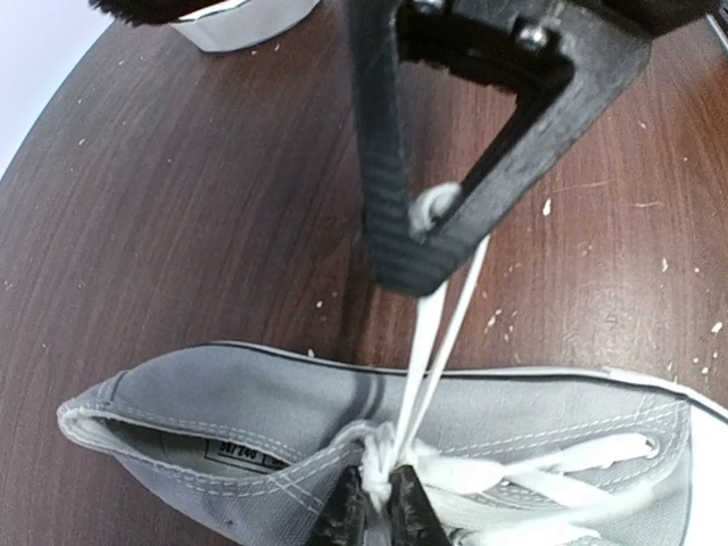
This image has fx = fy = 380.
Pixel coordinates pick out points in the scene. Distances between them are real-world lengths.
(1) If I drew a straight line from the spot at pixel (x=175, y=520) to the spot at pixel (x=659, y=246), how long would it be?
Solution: That's roughly 0.262 m.
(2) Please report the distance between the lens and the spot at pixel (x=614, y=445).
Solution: Close to 0.092 m.
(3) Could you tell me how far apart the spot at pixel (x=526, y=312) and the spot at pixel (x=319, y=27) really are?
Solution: It comes to 0.248 m.
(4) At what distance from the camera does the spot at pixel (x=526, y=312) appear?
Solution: I'd estimate 0.149 m.
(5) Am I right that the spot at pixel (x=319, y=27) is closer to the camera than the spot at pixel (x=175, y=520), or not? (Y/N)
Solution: N
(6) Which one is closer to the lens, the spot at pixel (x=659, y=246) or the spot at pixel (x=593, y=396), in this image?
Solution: The spot at pixel (x=593, y=396), I think.
